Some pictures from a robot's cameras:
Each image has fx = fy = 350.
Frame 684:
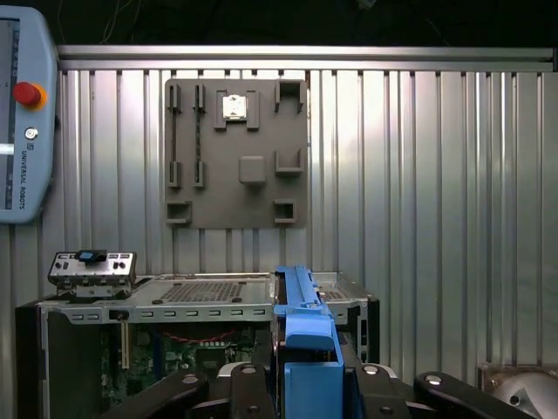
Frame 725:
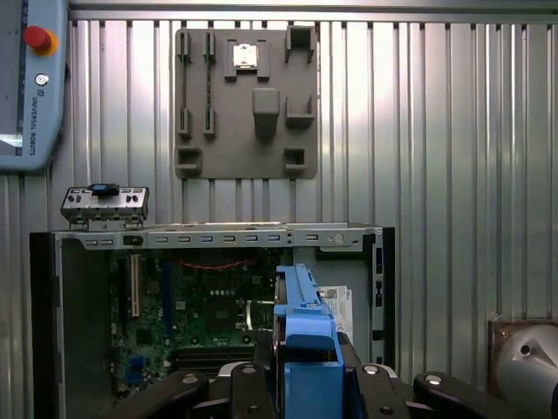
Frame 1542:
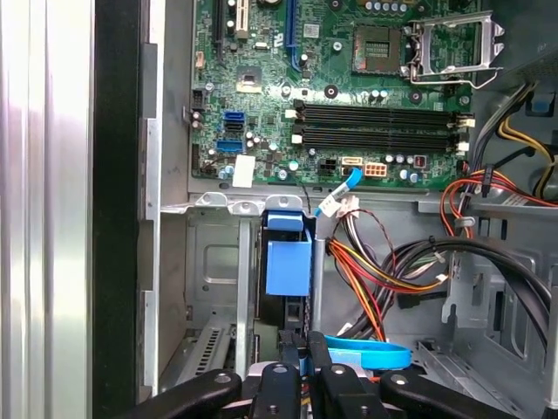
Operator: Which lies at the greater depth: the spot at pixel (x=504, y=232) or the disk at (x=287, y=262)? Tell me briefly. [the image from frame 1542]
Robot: That's the spot at pixel (x=504, y=232).
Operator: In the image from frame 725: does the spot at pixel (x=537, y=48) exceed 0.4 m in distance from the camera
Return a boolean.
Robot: True
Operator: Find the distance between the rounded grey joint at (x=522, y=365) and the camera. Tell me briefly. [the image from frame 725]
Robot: Roughly 0.480 m.
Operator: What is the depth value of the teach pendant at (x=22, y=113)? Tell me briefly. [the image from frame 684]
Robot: 0.463 m.
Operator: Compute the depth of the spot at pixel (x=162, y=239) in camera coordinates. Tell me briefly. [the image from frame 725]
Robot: Roughly 0.336 m.
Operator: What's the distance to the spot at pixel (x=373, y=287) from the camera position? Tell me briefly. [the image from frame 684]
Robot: It's about 0.517 m away.
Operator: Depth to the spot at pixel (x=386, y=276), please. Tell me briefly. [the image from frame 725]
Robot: The camera is 0.347 m from the spot at pixel (x=386, y=276).
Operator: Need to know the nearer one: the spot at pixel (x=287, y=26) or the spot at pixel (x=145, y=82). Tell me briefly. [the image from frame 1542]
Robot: The spot at pixel (x=145, y=82) is closer to the camera.
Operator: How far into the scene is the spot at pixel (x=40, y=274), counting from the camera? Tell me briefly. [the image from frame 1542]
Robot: About 0.321 m.
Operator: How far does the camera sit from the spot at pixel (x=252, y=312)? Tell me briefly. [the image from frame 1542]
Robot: Roughly 0.172 m from the viewpoint.
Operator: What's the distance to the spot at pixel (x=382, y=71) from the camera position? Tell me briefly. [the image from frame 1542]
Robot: That's 0.299 m.
